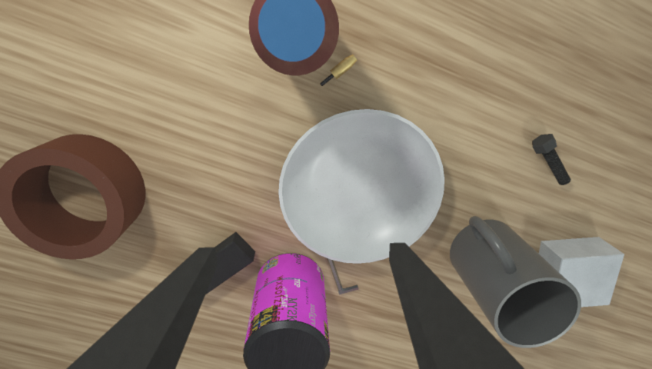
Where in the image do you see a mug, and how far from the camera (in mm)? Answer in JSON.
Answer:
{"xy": [495, 282], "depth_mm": 325}

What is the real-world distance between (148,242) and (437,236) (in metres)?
0.308

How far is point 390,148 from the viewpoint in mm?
358

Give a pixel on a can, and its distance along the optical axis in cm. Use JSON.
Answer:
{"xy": [288, 316], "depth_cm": 30.7}

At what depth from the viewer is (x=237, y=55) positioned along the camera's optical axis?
32.4 cm

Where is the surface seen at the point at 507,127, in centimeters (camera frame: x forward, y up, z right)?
(36.3, 5.5, 17.8)

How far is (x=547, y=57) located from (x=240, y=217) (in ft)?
1.086

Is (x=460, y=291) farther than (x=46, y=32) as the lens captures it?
Yes

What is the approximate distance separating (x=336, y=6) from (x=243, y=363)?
0.412 m

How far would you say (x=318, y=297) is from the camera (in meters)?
0.351

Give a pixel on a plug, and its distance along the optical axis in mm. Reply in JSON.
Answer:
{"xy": [340, 68], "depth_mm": 324}

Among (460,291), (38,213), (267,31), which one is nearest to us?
(267,31)

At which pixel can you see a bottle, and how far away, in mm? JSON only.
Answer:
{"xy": [294, 34], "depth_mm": 168}

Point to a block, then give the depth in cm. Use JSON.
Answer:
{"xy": [231, 259], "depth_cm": 37.4}

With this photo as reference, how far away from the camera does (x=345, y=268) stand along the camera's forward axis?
0.413m

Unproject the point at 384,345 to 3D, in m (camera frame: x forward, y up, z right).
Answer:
(0.458, -0.199, 0.073)

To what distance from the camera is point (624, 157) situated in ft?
1.253

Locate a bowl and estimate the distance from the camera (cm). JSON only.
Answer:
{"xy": [360, 185], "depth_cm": 37.2}

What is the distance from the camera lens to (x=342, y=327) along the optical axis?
44.4 centimetres

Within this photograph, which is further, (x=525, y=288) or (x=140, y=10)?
(x=525, y=288)

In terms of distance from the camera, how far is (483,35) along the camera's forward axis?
0.330 meters

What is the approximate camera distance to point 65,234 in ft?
1.126

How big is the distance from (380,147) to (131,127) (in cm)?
23.3
